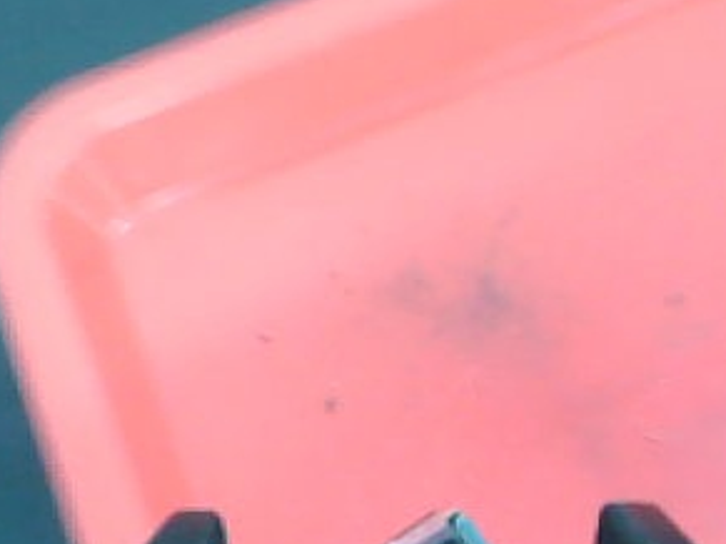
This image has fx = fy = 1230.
For this image, is pixel (412, 88) less than 0.5 metres away from the camera? True or false?
true
Need the closer of pixel (83, 253) and pixel (118, 492) to the camera.
pixel (118, 492)
Pixel (477, 512) — depth?
around 0.294 metres
